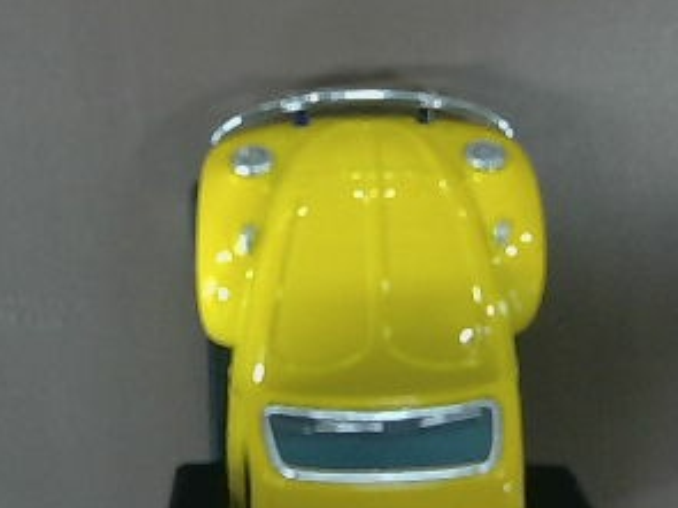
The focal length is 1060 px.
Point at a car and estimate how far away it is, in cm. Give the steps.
Pixel: (366, 217)
Opposite edges: (226, 390), (518, 390)
Size in pixels = 518 - 226 = 292 px
True size ≈ 3.9 cm
Distance from the camera = focal length × true size / size in pixels = 1060 × 3.9 / 292 = 14.2 cm
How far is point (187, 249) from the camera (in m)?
0.17
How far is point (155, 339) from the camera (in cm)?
16.6
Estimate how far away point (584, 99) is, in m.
0.16
